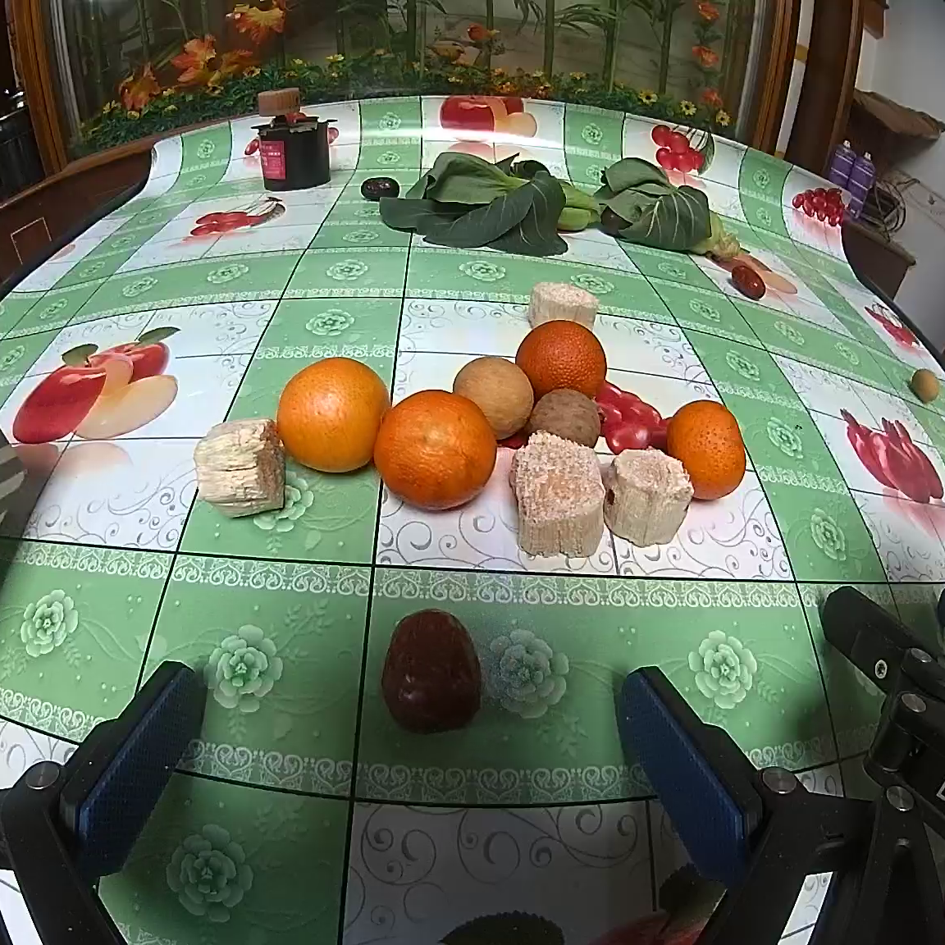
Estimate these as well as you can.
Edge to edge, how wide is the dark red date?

0.022 metres

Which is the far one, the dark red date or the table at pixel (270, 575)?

the table

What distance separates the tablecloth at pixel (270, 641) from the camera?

0.122 metres

